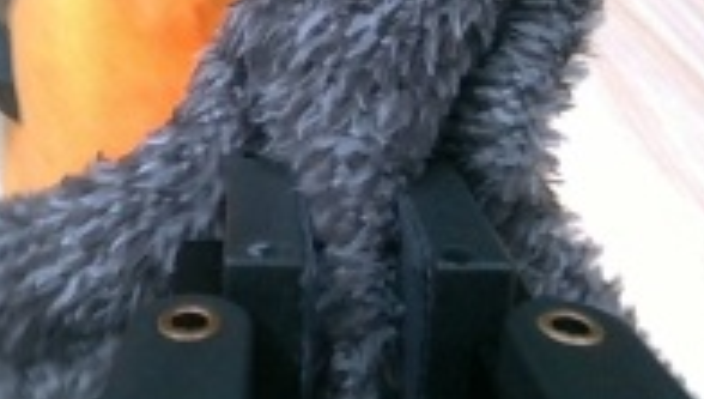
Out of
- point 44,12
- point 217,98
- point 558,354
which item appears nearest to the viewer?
point 558,354

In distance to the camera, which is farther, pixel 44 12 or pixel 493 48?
pixel 44 12

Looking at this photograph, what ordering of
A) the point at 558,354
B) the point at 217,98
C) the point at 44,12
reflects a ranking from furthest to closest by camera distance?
the point at 44,12 > the point at 217,98 > the point at 558,354

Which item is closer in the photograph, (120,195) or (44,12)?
(120,195)

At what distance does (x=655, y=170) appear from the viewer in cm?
24.7

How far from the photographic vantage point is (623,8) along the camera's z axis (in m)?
0.285

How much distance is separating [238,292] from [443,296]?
19mm

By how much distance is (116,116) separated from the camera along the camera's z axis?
0.135m

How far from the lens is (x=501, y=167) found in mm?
94

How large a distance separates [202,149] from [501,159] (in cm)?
3.5

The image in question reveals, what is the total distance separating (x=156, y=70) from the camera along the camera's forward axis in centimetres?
11.8

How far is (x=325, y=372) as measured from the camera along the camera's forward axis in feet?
0.276

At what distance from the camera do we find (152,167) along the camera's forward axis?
89 millimetres

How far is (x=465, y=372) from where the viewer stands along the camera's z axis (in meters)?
0.078

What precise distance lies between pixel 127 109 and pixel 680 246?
0.166 m

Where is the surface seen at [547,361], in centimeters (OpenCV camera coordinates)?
(1.6, 1.3, 6.8)

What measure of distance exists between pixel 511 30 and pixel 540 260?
0.028m

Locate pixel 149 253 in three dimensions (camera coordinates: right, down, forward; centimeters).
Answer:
(-2.3, 0.6, 8.7)

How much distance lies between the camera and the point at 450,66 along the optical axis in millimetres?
86

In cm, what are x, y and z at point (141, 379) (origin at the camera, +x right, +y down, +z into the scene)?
(-1.6, 1.4, 6.0)

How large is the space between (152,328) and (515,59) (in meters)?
0.051

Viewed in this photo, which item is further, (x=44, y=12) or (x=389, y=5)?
(x=44, y=12)

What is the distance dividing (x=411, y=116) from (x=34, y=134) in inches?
3.33
